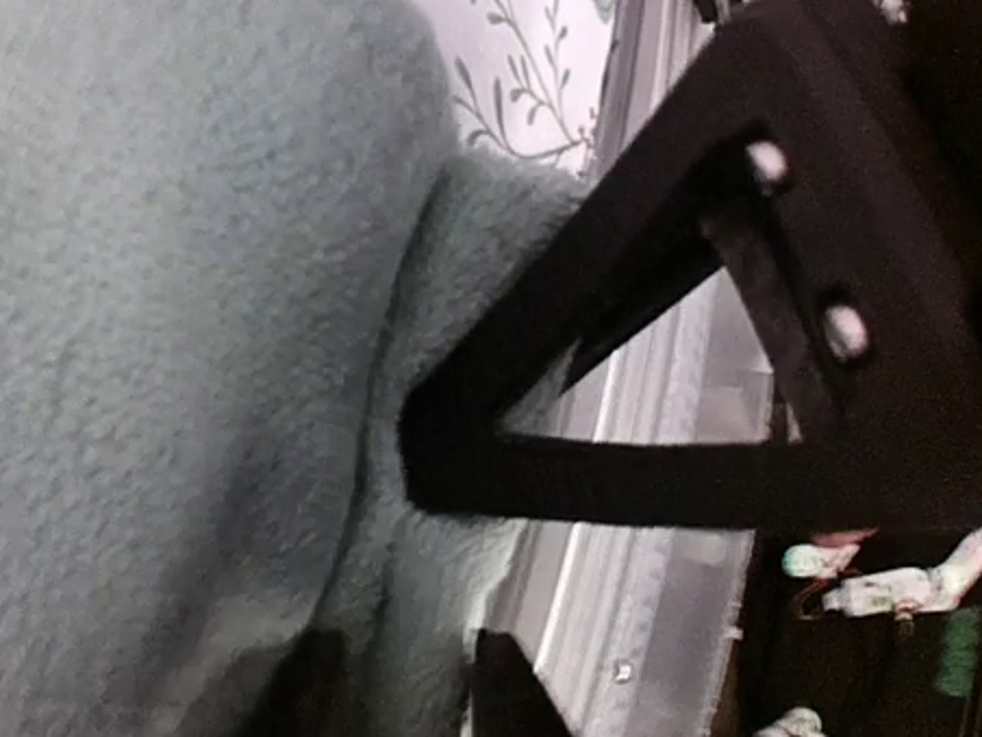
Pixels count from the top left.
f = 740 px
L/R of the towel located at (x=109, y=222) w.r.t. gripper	left
